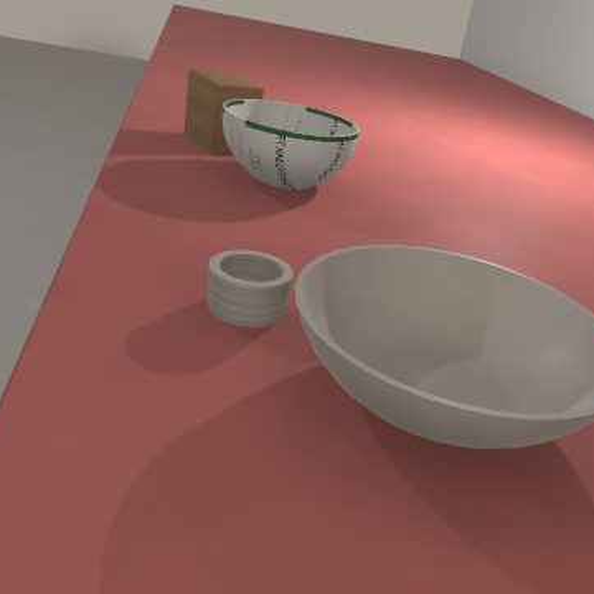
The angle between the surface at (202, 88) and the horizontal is 89 deg.
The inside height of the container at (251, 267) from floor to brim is 0.019 metres.
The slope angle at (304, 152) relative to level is 79 deg.
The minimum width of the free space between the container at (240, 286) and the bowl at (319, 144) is 0.150 metres.
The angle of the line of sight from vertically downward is 63 deg.
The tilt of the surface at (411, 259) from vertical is 22 deg.
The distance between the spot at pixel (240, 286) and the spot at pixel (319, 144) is 0.196 metres.
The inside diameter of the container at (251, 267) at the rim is 0.030 metres.
